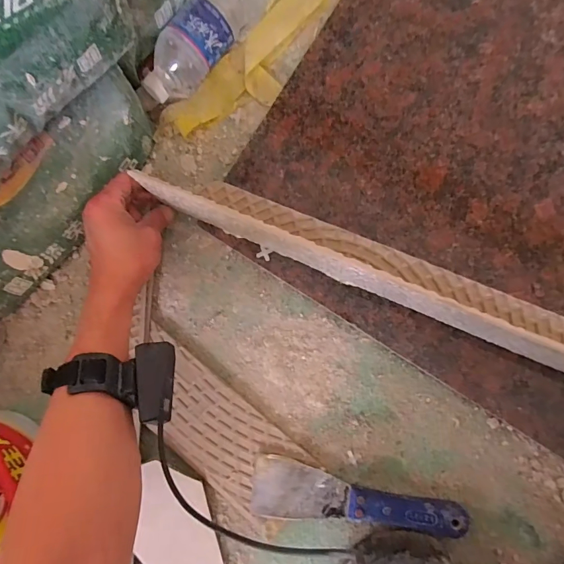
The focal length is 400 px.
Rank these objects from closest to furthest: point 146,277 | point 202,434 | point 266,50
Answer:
point 146,277 < point 202,434 < point 266,50

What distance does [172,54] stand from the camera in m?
0.46

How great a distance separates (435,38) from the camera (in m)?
0.47

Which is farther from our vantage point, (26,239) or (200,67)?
(200,67)

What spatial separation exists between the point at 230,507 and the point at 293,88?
19.13 inches

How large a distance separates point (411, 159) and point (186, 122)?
0.869 ft

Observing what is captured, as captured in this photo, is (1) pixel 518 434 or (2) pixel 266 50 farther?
(2) pixel 266 50

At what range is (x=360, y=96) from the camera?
47.0cm

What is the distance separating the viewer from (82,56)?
363mm

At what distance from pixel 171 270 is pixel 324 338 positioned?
7.82 inches

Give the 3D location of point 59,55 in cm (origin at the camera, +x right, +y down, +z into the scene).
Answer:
(-19.0, -19.2, 33.9)

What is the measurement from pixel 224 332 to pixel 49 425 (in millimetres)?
211

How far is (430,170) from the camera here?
1.492ft

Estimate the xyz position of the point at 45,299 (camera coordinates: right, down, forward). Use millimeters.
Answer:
(-300, 23, 490)

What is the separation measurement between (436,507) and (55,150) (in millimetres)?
542

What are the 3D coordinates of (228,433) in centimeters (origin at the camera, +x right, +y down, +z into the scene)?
(-6.2, 17.1, 44.4)

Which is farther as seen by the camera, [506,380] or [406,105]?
[406,105]

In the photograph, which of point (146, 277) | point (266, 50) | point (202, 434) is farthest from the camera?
point (266, 50)

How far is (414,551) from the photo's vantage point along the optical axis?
389mm

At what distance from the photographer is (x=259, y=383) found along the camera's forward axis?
17.99 inches

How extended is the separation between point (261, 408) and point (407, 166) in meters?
0.32

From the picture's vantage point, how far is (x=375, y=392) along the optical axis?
445 mm

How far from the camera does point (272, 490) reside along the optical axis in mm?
427
